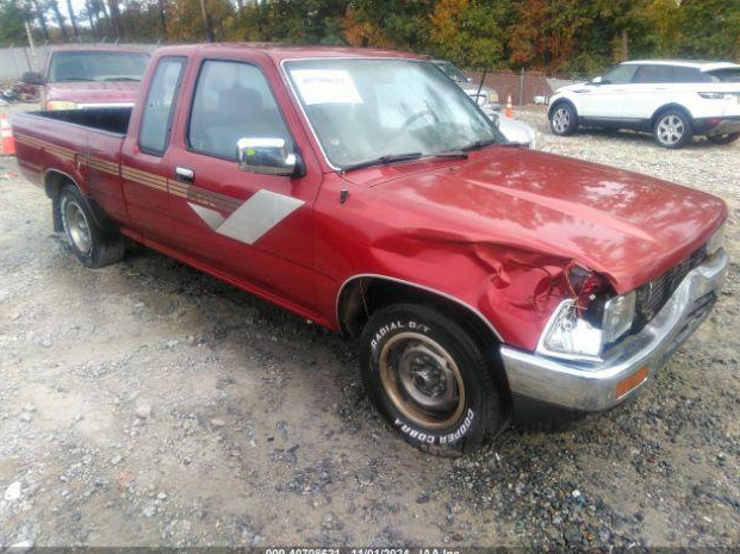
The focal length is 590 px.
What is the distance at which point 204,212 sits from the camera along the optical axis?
3670 millimetres

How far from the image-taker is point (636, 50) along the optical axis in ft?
77.6

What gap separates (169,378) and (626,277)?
2.72 metres

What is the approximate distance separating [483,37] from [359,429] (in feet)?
85.9

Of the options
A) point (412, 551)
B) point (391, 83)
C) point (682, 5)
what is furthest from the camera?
point (682, 5)

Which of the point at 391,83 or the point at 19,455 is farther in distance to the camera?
the point at 391,83

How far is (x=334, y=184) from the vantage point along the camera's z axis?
2.95 metres

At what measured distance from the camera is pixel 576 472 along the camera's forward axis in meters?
2.83

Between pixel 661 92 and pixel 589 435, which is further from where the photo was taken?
pixel 661 92

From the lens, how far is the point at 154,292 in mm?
4916

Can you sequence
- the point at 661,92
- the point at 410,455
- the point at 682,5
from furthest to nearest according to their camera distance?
the point at 682,5, the point at 661,92, the point at 410,455

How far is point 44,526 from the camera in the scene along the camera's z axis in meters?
2.58

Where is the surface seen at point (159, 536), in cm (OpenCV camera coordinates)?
(-90, 111, 252)

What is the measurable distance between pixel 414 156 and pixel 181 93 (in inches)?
65.9

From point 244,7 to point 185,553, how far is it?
40163 millimetres

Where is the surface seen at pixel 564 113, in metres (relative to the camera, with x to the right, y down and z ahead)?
(4.41, -3.71, 13.34)

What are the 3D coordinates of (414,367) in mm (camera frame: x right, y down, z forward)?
(221, 454, 2945)

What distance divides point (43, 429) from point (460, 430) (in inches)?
88.7

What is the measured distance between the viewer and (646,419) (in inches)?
125

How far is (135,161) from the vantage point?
4182mm

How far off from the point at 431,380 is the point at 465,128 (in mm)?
1762

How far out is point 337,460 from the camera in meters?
2.95

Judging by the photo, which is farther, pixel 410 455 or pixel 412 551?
pixel 410 455
